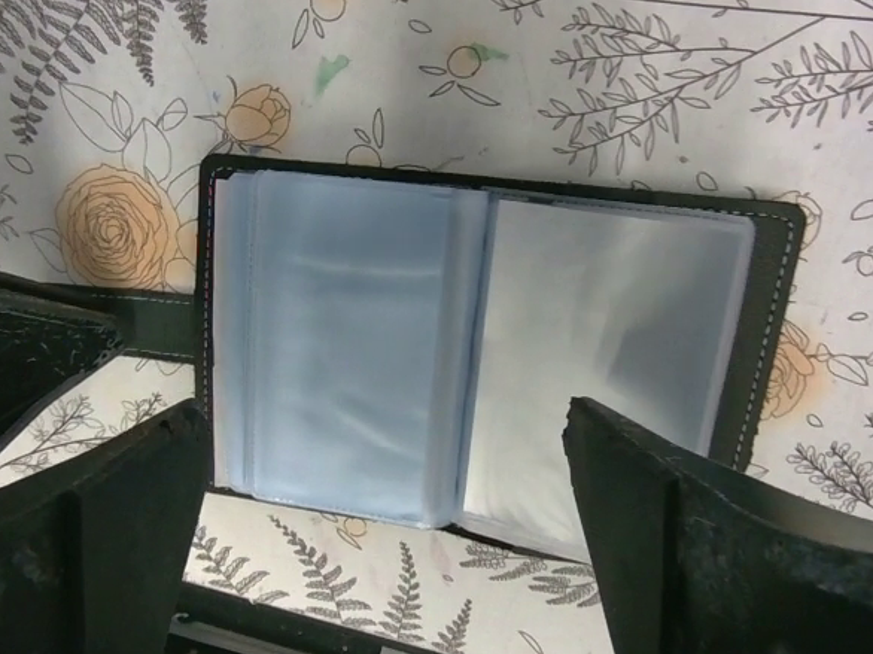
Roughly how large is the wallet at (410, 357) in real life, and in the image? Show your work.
Actual size ≈ 15.7 cm
Opposite edges: (201, 339), (764, 388)
Apparent size = √((764 − 201)² + (388 − 339)²) = 565 px
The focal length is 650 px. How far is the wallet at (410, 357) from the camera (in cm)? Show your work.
Depth = focal length × actual size ÷ apparent size = 650 × 15.7 ÷ 565 = 18.1 cm
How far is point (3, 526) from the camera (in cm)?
7.6
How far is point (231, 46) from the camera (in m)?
0.174
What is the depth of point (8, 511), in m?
0.083
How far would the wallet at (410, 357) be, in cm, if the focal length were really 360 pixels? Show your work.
Depth = focal length × actual size ÷ apparent size = 360 × 15.7 ÷ 565 = 10.0 cm
